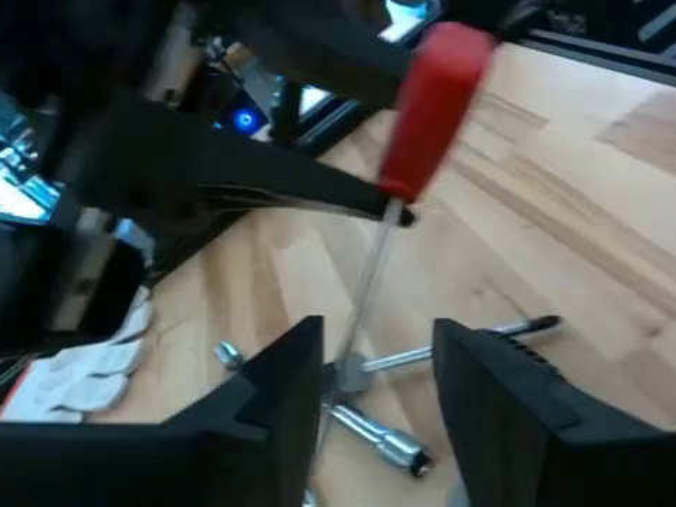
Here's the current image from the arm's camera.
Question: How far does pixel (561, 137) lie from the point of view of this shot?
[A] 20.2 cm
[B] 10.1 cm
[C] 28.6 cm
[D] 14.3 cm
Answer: [C] 28.6 cm

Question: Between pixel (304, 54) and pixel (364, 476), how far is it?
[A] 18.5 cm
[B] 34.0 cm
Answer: [A] 18.5 cm

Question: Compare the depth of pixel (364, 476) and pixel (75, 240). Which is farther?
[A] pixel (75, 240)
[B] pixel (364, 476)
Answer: [B] pixel (364, 476)

